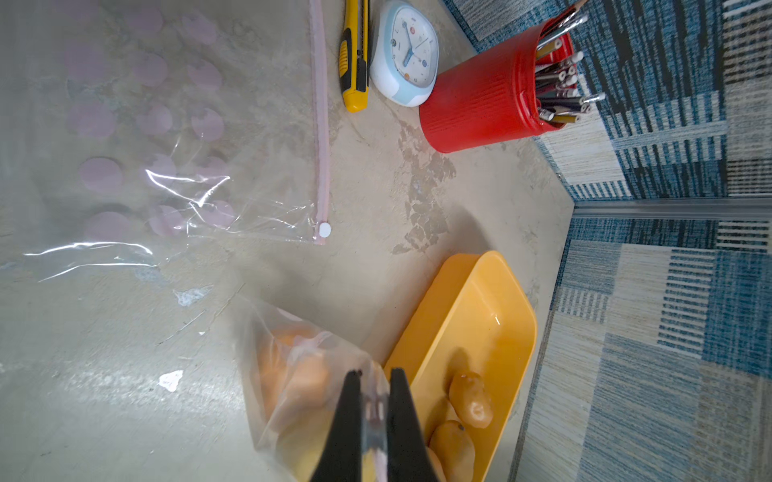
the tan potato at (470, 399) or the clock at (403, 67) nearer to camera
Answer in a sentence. Between the clock at (403, 67) and the tan potato at (470, 399), the nearer to the camera turns out to be the clock.
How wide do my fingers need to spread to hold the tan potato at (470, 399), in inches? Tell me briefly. Edge to edge, the tan potato at (470, 399) spans 2.2 in.
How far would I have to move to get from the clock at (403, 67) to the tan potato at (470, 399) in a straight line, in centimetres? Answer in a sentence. The distance of the clock at (403, 67) from the tan potato at (470, 399) is about 44.4 cm.
